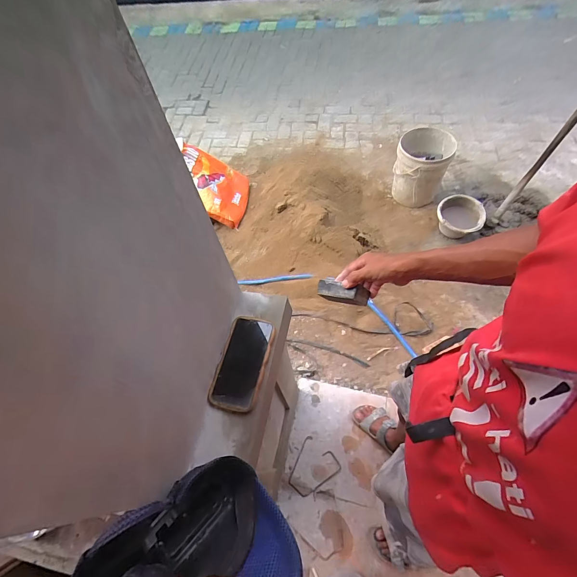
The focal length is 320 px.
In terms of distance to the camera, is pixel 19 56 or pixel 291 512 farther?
pixel 291 512

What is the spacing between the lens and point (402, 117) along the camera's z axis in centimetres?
226.3

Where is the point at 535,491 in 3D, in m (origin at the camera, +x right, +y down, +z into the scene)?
(0.176, 0.144, 0.225)

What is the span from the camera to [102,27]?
222mm

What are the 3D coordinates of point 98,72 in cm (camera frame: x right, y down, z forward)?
(-13.6, -15.5, 22.6)

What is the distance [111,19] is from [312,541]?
1332 millimetres

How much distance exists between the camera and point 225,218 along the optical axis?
1838 mm

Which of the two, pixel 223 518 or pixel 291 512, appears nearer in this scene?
pixel 223 518

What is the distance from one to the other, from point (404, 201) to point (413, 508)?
5.335 feet

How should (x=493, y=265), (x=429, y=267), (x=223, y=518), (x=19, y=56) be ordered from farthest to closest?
(x=429, y=267) → (x=493, y=265) → (x=223, y=518) → (x=19, y=56)

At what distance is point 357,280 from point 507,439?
34.5 centimetres

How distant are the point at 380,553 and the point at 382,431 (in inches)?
14.00

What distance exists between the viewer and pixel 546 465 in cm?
21.4

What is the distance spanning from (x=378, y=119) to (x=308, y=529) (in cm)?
242.0

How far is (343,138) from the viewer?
221.0cm

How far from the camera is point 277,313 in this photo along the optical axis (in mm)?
586

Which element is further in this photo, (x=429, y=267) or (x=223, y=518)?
(x=429, y=267)

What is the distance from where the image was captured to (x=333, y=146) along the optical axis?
7.223ft

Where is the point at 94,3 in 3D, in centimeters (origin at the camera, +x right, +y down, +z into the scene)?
(-13.1, -19.3, 21.4)

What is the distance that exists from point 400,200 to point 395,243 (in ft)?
0.88

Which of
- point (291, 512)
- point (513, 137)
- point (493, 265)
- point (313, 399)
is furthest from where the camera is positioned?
point (513, 137)

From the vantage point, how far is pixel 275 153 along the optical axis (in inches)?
87.70

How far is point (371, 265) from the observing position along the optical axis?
0.56m
